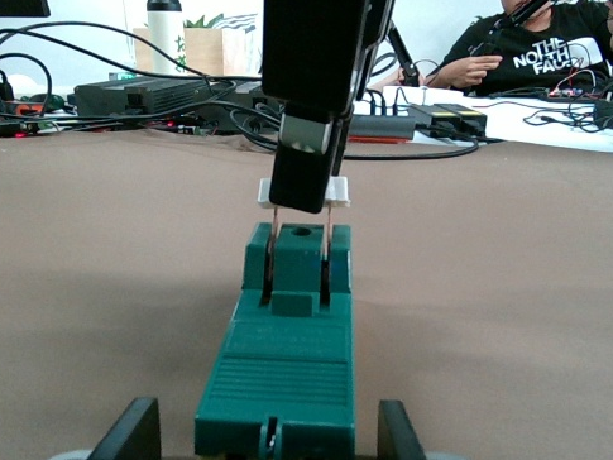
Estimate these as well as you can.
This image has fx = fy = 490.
Tell me which of the spot at pixel (161, 177) and the load switch at (277, 387) sits nearer to the lens. Tell me briefly.
The load switch at (277, 387) is the nearer one.
Camera distance of the spot at pixel (271, 133)? Tell me briefly.
The depth is 24.1 in.
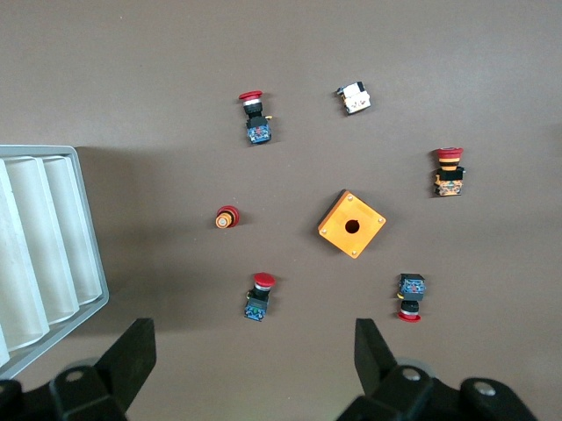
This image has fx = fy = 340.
Tell me which of the spot at pixel (71, 401) and the red push buttons at (259, 296) sits nearer to the lens. Tell me briefly.
The spot at pixel (71, 401) is the nearer one.
Camera distance of the orange cube at (351, 224)? Tell me briefly.
The depth is 20.5 in.
